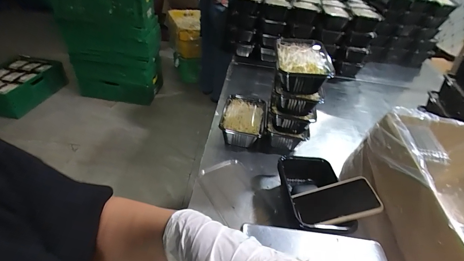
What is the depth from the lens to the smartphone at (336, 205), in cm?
47.2
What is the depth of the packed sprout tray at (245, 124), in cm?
70.6
